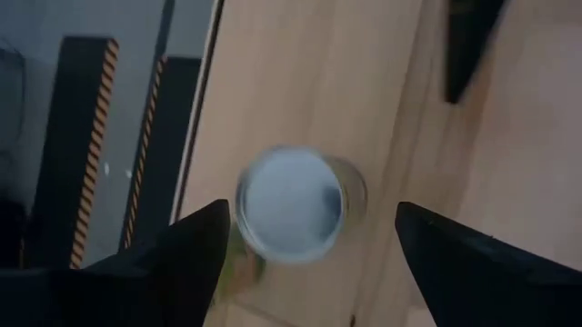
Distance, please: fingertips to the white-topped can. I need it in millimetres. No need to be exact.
60
